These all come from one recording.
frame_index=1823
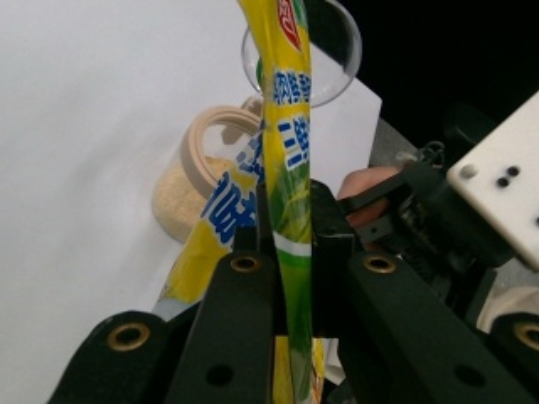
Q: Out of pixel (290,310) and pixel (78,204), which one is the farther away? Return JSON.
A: {"estimate": "pixel (78,204)"}
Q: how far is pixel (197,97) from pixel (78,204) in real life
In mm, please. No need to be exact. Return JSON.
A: {"estimate_mm": 172}
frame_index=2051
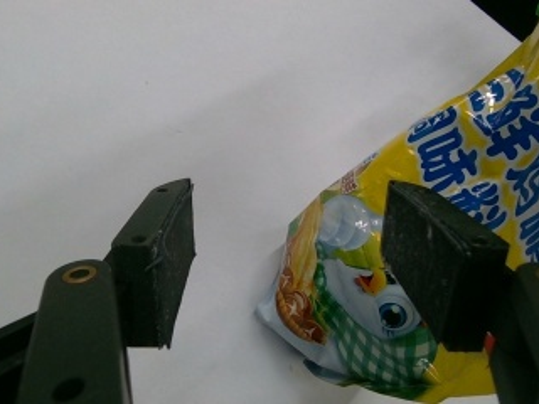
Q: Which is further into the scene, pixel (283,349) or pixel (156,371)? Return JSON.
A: {"estimate": "pixel (283,349)"}
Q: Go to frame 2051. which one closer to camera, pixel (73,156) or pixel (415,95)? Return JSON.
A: {"estimate": "pixel (73,156)"}
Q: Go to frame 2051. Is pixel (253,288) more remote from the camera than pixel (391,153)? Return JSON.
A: {"estimate": true}
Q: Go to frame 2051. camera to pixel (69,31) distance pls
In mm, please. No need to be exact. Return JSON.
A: {"estimate_mm": 261}
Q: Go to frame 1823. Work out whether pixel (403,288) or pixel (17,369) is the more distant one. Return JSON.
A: {"estimate": "pixel (17,369)"}
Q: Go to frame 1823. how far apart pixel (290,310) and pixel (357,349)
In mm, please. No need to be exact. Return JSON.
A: {"estimate_mm": 15}
